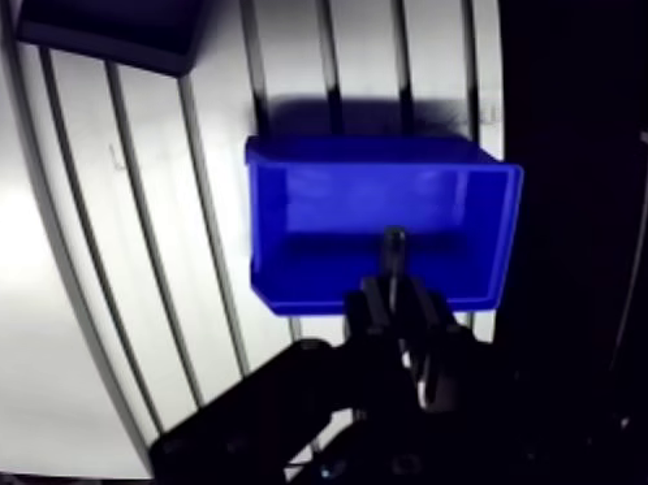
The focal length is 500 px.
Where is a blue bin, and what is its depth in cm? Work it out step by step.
Position in the image: (341, 186)
Edges: (252, 227), (516, 219)
Size in pixels = √((516 − 252)² + (227 − 219)²) = 264 px
Physical size ≈ 17.3 cm
Depth = focal length × physical size ÷ size in pixels = 500 × 17.3 ÷ 264 = 32.8 cm
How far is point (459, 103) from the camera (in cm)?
33.4
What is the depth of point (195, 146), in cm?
34.8
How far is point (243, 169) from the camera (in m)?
0.351
